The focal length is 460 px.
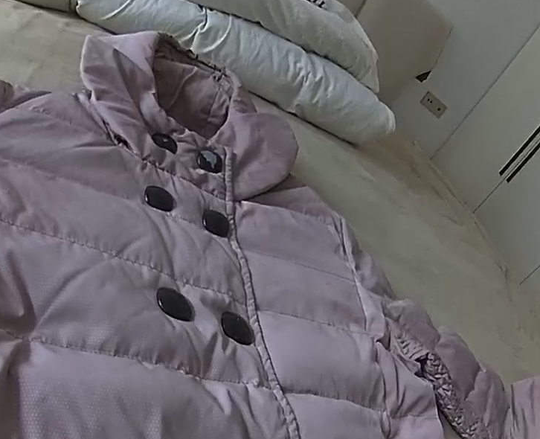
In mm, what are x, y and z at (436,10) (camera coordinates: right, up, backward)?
(866, 1084, -2016)

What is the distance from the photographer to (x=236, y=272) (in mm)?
346

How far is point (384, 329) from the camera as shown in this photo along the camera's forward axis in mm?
410

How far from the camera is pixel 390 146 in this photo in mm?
1455

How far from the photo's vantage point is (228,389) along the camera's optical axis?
0.804 feet

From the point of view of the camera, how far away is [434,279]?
73.2 cm

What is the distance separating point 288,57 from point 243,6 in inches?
5.62

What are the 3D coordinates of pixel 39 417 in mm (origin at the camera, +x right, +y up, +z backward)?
(-98, -82, -163)

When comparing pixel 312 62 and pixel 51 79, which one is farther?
pixel 312 62

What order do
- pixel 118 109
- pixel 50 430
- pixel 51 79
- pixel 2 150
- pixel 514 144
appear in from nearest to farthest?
pixel 50 430, pixel 2 150, pixel 118 109, pixel 51 79, pixel 514 144

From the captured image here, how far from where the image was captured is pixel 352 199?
0.77m

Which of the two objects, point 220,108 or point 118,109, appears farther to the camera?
point 220,108

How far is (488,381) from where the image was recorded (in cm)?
49.7

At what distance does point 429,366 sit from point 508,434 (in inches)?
8.39

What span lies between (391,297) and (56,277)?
381 millimetres

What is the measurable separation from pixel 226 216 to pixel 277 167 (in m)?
0.11

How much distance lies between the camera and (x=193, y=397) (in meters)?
0.22

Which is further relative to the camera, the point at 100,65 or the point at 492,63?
the point at 492,63

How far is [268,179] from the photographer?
0.48 metres

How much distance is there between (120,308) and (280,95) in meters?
0.81

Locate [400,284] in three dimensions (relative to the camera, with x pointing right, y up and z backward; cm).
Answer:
(18.4, -8.1, -61.8)

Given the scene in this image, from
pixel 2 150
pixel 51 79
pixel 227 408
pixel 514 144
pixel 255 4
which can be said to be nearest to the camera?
pixel 227 408

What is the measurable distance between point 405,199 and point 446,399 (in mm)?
655
